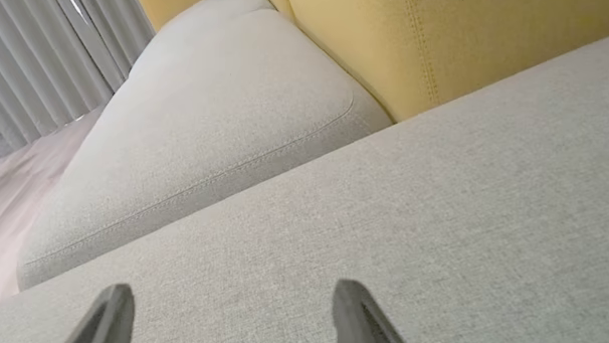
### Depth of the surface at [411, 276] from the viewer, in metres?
Approximately 0.248 m

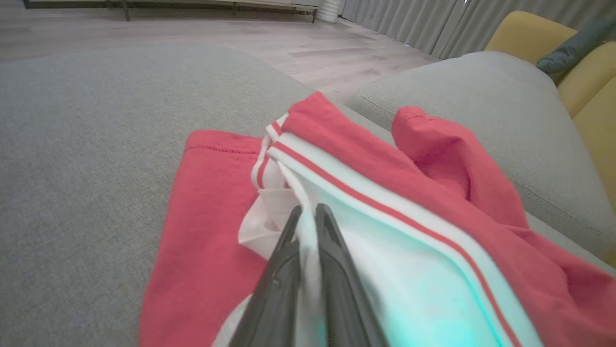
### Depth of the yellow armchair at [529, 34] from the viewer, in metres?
Approximately 1.750 m

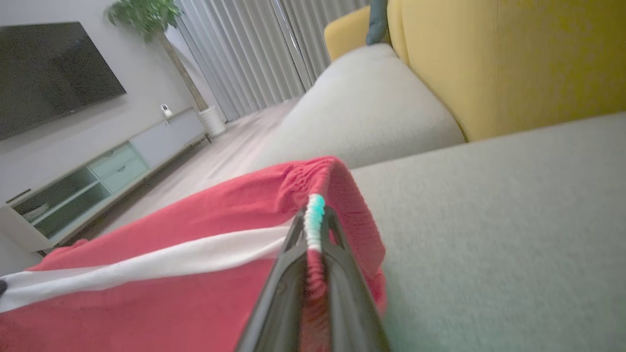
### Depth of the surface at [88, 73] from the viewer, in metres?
Approximately 2.150 m

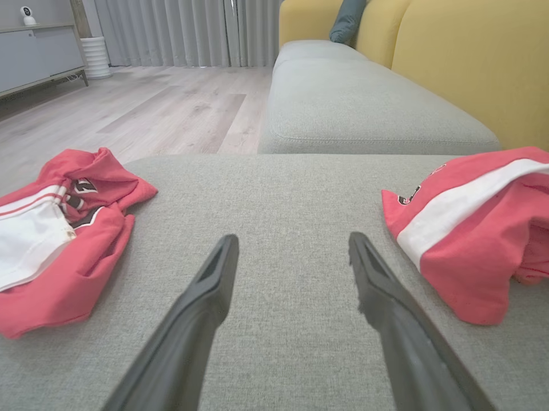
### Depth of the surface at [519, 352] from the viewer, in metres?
Approximately 0.161 m

